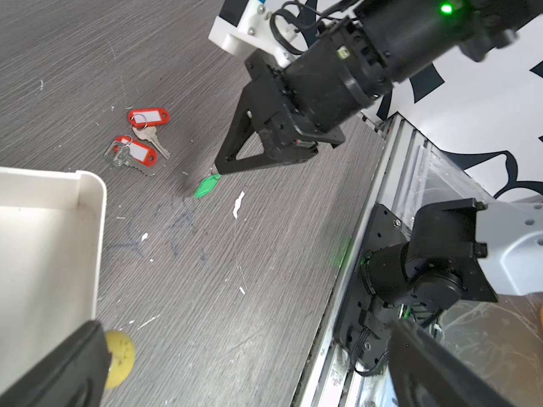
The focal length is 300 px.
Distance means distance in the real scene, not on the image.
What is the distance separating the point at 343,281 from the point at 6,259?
344 mm

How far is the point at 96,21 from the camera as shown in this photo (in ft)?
1.123

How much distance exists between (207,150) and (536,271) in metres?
0.324

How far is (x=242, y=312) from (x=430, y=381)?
26.1 centimetres

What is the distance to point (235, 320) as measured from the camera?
318mm

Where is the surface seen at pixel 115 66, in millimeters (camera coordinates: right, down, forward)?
(-193, -159, 335)

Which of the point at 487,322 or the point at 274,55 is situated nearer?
the point at 274,55

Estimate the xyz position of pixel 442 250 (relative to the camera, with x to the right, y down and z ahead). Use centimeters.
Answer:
(15.6, 3.8, 30.0)

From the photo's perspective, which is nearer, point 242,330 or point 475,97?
point 242,330

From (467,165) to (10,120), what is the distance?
0.734 m

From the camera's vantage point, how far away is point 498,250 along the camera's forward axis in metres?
0.270

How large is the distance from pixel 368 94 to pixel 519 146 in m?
0.515

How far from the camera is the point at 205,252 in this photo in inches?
12.71

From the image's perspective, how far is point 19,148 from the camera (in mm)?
259

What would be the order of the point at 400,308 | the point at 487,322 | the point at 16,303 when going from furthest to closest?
the point at 487,322, the point at 400,308, the point at 16,303

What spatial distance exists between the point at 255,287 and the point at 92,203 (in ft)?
0.662

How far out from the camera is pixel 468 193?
601mm

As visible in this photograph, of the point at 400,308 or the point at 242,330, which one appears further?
the point at 400,308

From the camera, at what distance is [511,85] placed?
1.602 feet

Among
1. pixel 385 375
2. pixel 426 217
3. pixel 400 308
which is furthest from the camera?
pixel 400 308

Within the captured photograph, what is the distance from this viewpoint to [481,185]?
644 millimetres

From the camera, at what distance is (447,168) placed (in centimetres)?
60.1

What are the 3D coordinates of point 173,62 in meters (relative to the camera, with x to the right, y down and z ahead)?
(-0.136, -0.182, 0.381)
